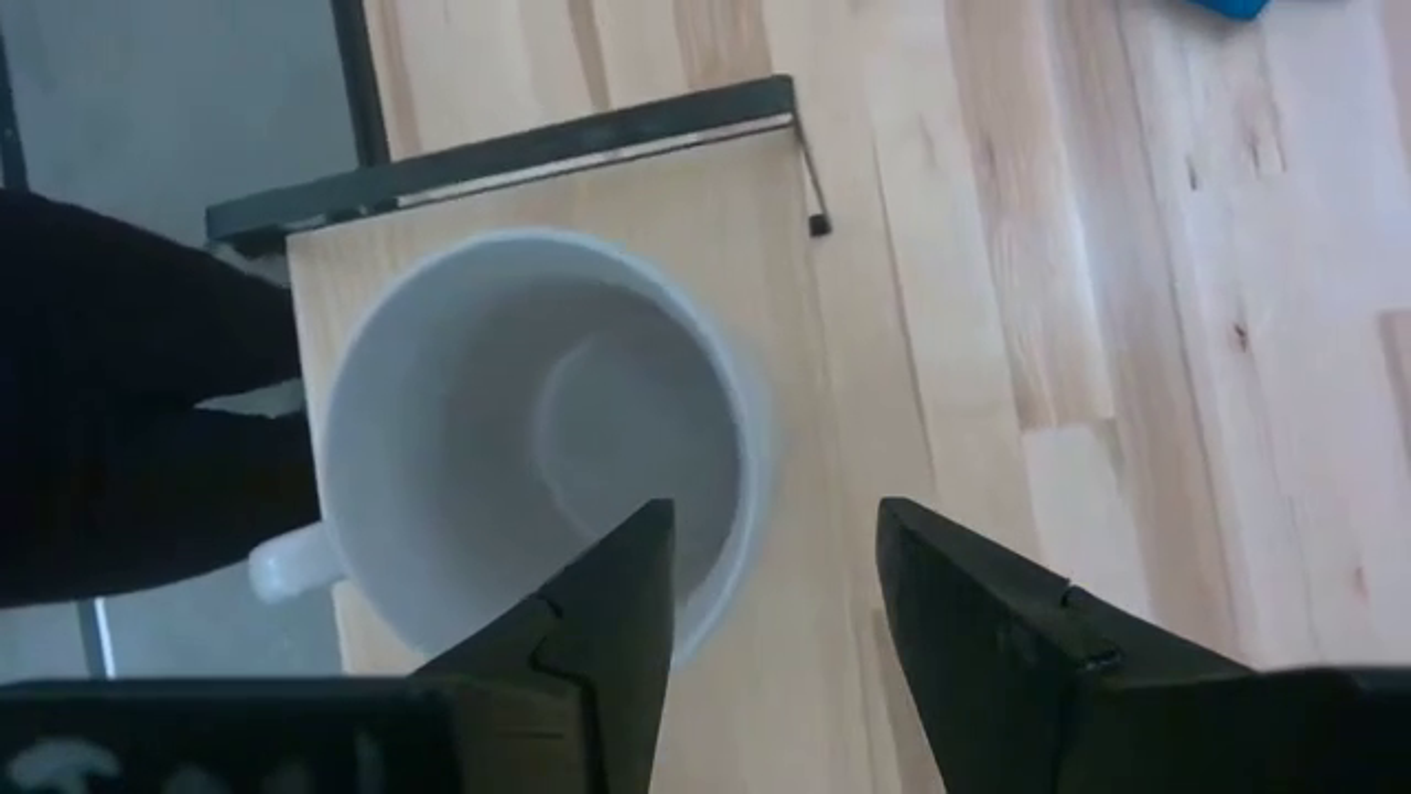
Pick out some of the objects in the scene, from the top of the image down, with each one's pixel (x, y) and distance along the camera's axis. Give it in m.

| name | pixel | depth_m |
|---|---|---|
| black metal bar | [364, 109] | 0.423 |
| black metal bar | [252, 223] | 0.234 |
| light wooden board | [1118, 292] | 0.341 |
| white mug | [516, 395] | 0.221 |
| light wooden board | [766, 704] | 0.233 |

